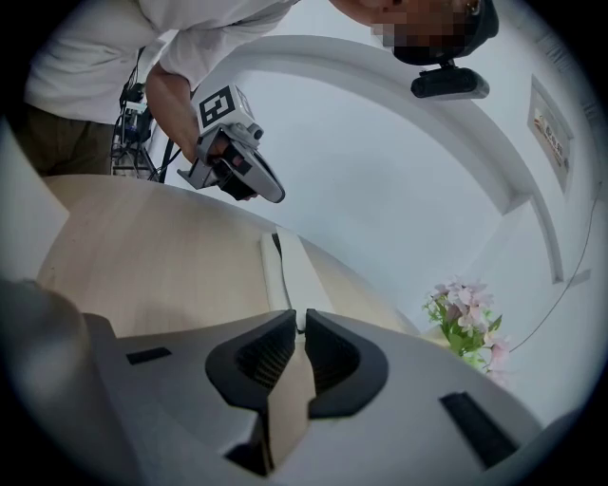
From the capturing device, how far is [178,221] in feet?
0.479

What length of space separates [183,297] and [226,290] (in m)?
0.040

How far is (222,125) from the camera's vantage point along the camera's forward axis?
14.5 cm

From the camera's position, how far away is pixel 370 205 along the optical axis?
0.532m

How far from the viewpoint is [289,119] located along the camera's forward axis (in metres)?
0.557

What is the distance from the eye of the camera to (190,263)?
0.118 metres

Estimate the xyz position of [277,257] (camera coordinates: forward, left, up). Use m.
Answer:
(0.177, 0.034, -0.021)

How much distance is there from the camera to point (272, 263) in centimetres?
17.3

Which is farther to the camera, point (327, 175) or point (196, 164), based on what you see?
point (327, 175)

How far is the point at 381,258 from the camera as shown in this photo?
559 millimetres

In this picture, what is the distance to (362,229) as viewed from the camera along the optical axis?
22.15 inches

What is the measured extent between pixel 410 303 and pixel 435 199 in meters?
0.464

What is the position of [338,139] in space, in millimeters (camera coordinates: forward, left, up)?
(513, -141, 424)

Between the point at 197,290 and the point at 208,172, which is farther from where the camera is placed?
the point at 208,172

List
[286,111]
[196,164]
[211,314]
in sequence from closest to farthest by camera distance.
[211,314] → [196,164] → [286,111]

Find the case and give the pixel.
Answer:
[286,271]

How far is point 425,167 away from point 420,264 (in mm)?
394

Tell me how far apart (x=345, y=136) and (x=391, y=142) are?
18.9 centimetres
